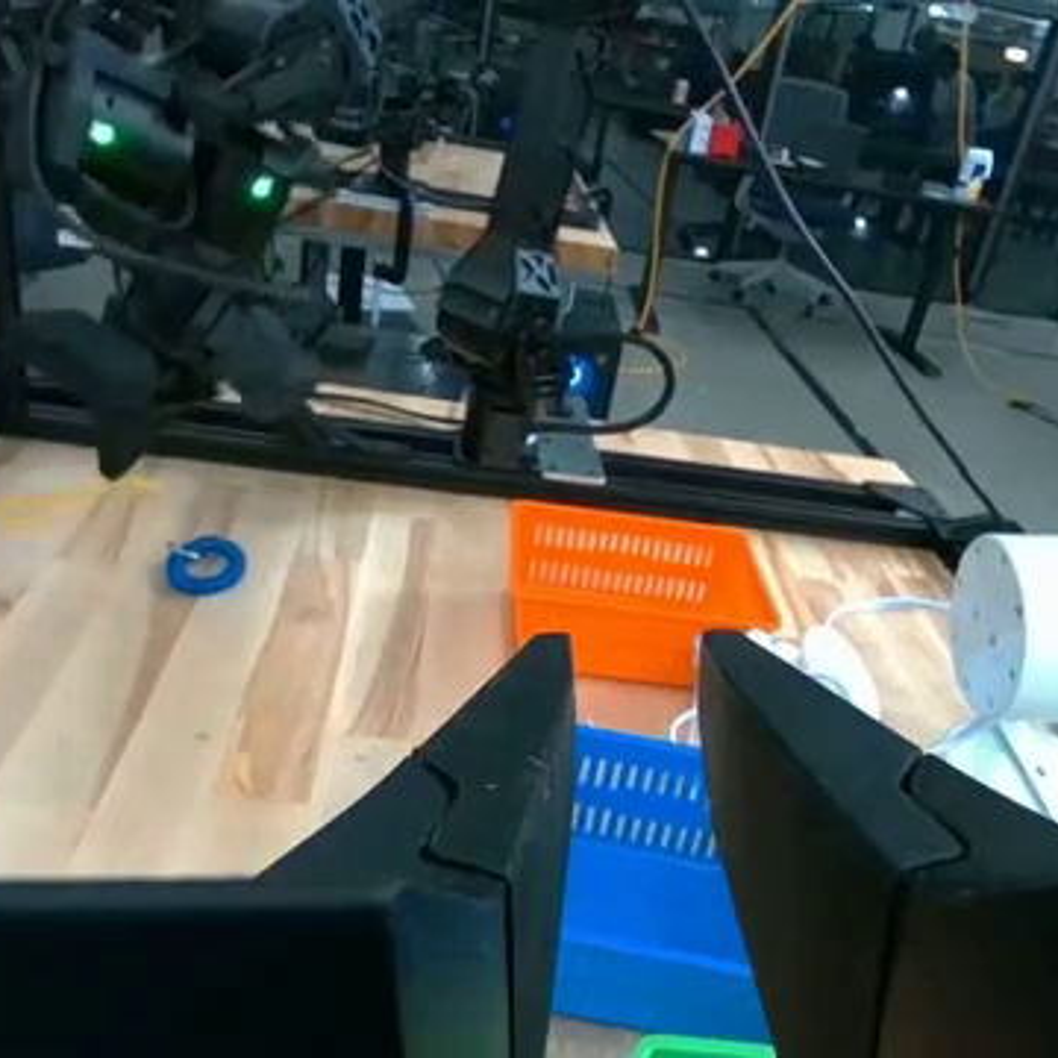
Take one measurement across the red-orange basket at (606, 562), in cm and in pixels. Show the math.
Real size ≈ 16.2 cm
Opposite edges: (512, 583), (777, 615)
Size in pixels = √((777 - 512)² + (615 - 583)²) = 267 px
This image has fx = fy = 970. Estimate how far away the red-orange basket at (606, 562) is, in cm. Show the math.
Distance from the camera = focal length × real size / size in pixels = 970 × 16.2 / 267 = 58.9 cm
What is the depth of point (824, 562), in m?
0.729
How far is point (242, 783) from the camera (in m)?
0.434
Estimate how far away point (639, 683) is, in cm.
55.0
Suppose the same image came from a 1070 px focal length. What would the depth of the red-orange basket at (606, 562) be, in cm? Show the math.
Distance from the camera = focal length × real size / size in pixels = 1070 × 16.2 / 267 = 64.9 cm
